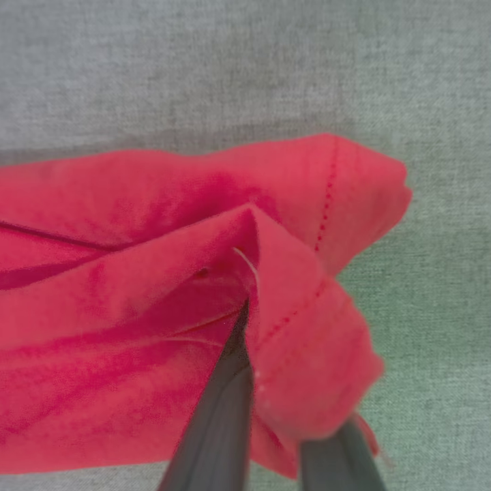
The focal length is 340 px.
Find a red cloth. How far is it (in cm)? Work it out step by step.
Location: (44, 280)
Edge pixels: (120, 151), (123, 464)
Size in the image = √((123 − 120)² + (464 − 151)²) = 313 px
Actual size ≈ 11.3 cm
Distance = focal length × actual size / size in the image = 340 × 11.3 / 313 = 12.3 cm
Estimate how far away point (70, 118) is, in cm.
11.4
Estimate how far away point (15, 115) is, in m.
0.11
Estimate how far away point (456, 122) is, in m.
0.12
